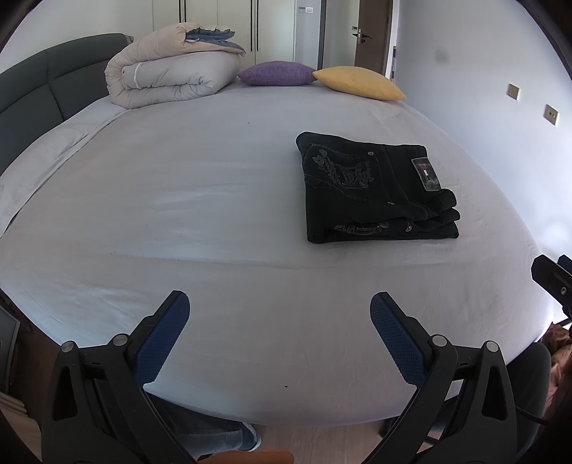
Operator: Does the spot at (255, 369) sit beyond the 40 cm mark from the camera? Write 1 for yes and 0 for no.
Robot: 0
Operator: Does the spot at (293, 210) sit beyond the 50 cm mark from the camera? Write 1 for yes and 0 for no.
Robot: 0
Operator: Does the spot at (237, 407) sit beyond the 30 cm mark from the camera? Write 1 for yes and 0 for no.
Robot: 0
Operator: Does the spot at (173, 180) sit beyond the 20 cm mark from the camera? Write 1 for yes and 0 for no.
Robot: 1
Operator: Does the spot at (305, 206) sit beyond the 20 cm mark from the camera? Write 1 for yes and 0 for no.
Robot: 1
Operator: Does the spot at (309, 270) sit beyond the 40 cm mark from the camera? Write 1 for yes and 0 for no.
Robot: 0
